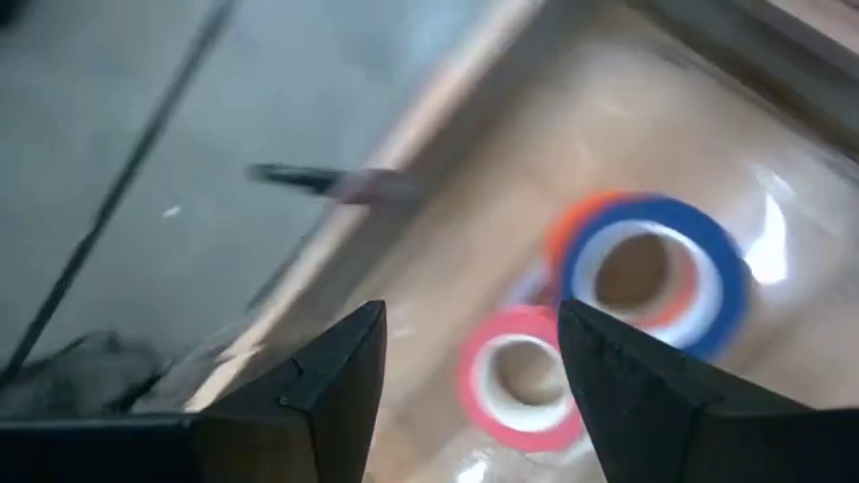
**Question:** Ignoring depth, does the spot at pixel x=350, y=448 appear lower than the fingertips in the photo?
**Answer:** yes

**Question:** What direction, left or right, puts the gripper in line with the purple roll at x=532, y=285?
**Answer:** right

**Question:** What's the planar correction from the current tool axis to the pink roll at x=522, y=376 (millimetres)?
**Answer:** right by 33 millimeters and down by 85 millimeters

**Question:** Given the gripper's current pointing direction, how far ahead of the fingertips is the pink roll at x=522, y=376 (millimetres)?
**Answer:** approximately 86 millimeters

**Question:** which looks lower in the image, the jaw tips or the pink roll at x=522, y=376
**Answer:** the pink roll at x=522, y=376

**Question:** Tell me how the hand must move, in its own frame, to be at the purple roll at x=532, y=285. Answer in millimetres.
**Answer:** right by 37 millimeters, down by 40 millimeters and forward by 99 millimeters

